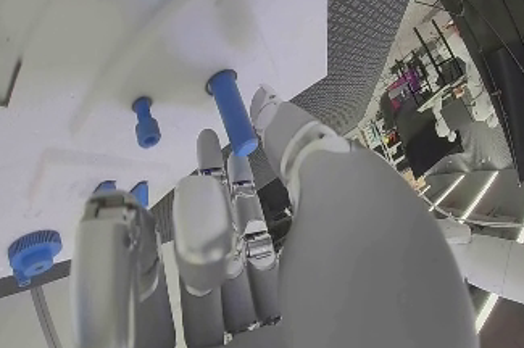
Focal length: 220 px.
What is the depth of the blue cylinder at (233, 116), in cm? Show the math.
Real span ≈ 4.7 cm
Edges: (218, 72), (246, 155)
Span in pixels = √((246 - 218)² + (155 - 72)²) = 88 px
Distance from the camera = focal length × real span / span in pixels = 220 × 4.7 / 88 = 11.8 cm
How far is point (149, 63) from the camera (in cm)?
8.4
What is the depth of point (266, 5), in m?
0.10
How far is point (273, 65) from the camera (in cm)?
15.5
